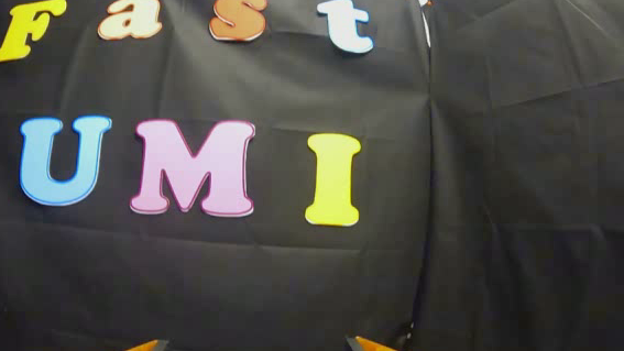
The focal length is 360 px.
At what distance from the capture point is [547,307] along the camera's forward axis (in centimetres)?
68.3

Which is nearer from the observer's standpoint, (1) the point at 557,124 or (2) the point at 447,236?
(1) the point at 557,124

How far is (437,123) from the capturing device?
119.2 centimetres

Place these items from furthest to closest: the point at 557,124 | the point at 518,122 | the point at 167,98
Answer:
the point at 167,98 > the point at 518,122 > the point at 557,124

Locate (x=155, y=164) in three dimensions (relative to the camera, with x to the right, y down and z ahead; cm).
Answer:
(-46.5, -4.0, 99.0)

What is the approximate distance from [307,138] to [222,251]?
1.550 ft

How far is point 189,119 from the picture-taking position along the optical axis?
103.1 cm

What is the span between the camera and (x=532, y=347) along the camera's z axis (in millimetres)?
679

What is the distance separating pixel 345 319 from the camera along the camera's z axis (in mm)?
1038

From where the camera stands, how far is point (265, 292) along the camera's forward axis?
100.1 cm

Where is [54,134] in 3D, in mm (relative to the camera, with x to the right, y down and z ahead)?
(-826, -161, 922)

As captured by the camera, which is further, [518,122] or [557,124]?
[518,122]

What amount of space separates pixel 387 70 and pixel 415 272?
0.806m

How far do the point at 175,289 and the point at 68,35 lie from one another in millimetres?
1098

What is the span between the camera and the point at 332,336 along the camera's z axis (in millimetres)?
1020

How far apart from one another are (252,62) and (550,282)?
1157 mm

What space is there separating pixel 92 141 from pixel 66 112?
0.537 ft

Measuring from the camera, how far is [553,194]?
74.7 cm

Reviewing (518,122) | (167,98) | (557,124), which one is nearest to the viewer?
(557,124)

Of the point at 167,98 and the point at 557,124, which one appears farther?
the point at 167,98

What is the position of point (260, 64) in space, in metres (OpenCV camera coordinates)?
(-0.162, -0.423, 1.112)

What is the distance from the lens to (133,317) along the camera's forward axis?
906 mm

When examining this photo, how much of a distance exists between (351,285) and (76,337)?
930mm
